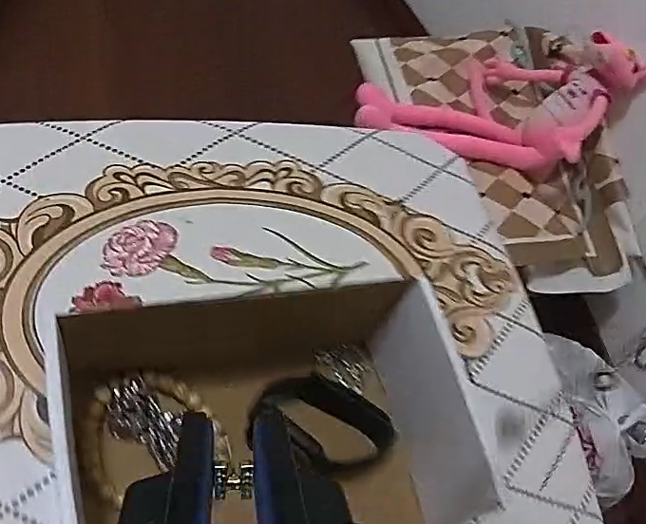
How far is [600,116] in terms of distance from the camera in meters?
0.797

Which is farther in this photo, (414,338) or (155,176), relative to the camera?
(155,176)

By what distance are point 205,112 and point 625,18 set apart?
785 millimetres

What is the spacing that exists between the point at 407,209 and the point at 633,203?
63.0 cm

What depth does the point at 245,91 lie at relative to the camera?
114.5 centimetres

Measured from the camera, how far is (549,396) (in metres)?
0.367

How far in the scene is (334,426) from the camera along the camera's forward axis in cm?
30.7

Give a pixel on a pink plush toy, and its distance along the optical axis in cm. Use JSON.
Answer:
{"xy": [509, 106], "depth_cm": 95.9}

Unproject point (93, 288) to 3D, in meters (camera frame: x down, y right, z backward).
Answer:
(0.015, -0.128, -0.310)

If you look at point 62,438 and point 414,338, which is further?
point 414,338

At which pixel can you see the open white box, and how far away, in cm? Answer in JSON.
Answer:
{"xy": [443, 382], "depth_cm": 27.5}

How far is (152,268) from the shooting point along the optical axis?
330 mm

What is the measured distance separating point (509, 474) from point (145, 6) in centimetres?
126.8

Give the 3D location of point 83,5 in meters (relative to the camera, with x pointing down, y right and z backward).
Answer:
(-0.601, -0.531, -1.169)

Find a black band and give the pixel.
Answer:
[333, 420]

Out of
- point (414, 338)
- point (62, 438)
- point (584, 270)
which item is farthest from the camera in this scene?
point (584, 270)

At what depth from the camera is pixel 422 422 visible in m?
0.293

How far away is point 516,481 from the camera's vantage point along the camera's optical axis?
12.76 inches

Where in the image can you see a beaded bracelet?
[99, 418]

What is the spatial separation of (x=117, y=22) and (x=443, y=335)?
1.169 m

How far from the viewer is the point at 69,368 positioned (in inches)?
10.15
